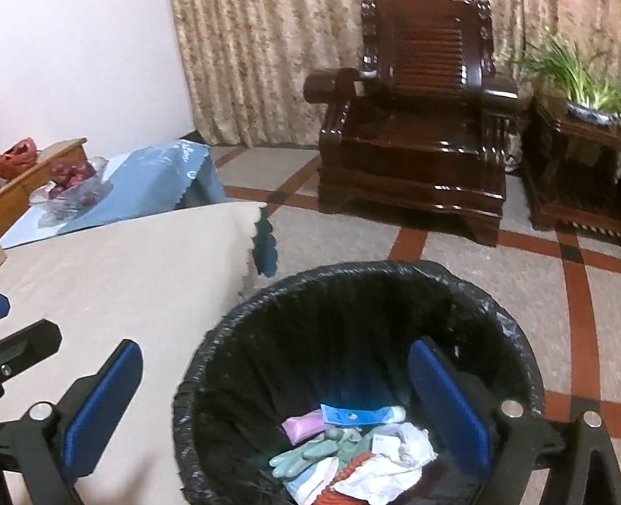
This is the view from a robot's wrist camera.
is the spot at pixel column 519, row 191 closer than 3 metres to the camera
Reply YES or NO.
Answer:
YES
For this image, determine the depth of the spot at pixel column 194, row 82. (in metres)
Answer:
2.33 metres
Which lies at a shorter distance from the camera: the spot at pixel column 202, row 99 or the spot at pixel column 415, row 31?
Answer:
the spot at pixel column 415, row 31
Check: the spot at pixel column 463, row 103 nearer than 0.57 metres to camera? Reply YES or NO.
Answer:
NO
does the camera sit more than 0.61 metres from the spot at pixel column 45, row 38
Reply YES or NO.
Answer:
YES
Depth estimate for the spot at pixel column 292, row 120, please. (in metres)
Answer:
2.23 metres
